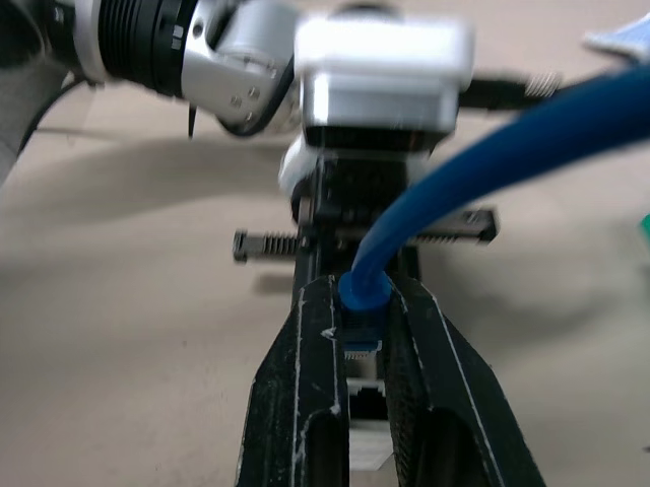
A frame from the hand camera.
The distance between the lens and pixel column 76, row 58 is 0.19 m.
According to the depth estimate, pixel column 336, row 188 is 0.13 m from the camera.
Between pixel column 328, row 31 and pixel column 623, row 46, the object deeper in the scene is pixel column 623, row 46.
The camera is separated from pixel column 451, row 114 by 0.10 m.
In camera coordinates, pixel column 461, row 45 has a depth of 0.10 m.
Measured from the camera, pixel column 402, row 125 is 0.10 m away.
